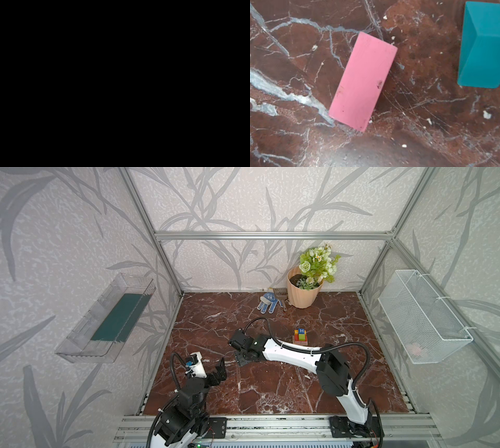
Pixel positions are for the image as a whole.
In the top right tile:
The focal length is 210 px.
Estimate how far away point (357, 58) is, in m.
0.147
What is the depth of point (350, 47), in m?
0.162
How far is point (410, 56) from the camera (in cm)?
15.9
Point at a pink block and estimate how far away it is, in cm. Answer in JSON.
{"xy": [364, 81], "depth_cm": 14.7}
